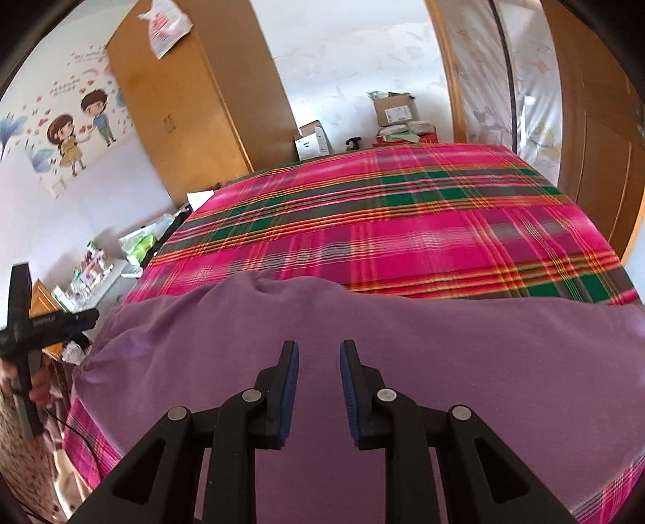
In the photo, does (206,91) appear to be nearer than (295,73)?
Yes

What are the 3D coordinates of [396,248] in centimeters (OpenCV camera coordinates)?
(7.9, -3.5, 24.8)

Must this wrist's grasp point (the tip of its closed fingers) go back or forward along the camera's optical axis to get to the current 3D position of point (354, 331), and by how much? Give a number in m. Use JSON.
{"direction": "forward", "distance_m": 0.043}

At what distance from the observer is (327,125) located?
1.31 m

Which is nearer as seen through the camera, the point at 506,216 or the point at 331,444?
the point at 331,444

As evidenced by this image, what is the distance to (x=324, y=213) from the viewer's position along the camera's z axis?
34.1 cm

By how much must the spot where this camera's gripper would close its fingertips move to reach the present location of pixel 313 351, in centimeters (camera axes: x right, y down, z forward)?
(-0.6, 1.3, 4.4)

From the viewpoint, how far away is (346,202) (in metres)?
0.35

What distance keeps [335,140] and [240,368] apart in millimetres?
1534

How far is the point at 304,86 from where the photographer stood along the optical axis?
1.14 meters

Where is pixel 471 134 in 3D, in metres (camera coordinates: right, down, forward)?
(0.986, -0.964, 1.163)

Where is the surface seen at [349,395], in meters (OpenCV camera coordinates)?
(0.011, 0.042, 0.086)

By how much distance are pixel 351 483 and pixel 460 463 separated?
0.10 metres

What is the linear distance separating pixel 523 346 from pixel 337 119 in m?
1.53

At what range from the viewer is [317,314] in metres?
0.19

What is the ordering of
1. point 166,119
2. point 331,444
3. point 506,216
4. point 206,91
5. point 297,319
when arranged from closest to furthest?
1. point 331,444
2. point 297,319
3. point 506,216
4. point 206,91
5. point 166,119

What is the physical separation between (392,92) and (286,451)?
149.9 cm

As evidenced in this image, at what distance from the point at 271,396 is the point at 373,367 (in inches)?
3.46

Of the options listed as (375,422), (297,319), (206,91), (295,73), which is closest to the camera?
(375,422)

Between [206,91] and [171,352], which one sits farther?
[206,91]

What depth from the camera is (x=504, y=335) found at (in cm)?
13.2

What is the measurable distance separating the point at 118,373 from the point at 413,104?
1466 mm

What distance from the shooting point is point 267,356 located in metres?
0.18

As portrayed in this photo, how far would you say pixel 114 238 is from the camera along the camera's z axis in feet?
3.73

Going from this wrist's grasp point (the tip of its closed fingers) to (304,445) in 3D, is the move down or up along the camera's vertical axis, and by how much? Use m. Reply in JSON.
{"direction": "down", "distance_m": 0.065}

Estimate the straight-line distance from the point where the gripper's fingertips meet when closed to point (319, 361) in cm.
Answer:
4.2

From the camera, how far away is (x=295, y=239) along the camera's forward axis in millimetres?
312
